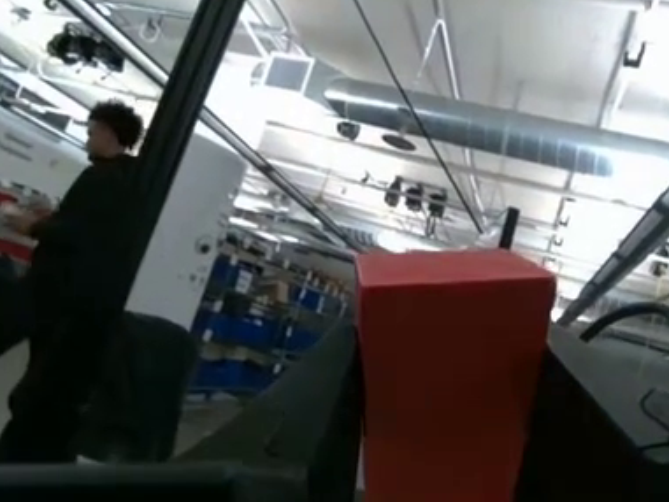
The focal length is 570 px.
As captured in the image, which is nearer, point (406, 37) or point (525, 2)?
point (525, 2)

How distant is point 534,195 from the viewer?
467.6 cm

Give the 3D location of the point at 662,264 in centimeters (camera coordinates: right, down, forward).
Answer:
(265.4, 10.7, 436.9)

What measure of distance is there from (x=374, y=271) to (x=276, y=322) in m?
5.027

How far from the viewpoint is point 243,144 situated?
14.993 feet

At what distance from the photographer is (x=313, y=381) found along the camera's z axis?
7.9cm

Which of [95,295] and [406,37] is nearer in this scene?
[95,295]

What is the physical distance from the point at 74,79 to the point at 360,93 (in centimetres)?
224.9

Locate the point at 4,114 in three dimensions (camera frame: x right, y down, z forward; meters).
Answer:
(-2.368, -0.980, 4.255)

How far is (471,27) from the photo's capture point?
324.5cm

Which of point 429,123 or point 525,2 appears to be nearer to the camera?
point 525,2

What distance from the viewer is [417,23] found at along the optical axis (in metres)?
3.404

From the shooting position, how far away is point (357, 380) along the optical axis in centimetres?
9.0

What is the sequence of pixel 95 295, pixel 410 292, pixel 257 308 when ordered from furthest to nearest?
pixel 257 308 → pixel 95 295 → pixel 410 292

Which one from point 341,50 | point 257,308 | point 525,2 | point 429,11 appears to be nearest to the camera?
point 525,2

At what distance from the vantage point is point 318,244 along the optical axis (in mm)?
5252

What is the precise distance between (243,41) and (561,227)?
290.3 cm

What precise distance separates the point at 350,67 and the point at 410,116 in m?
0.816

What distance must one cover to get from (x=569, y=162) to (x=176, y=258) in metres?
2.709

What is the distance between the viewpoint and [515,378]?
9.1 cm

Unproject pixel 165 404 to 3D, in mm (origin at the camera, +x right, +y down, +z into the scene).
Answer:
(-496, 457, 1724)

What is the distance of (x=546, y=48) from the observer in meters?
3.157

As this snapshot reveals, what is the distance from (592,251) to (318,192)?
2.436 meters
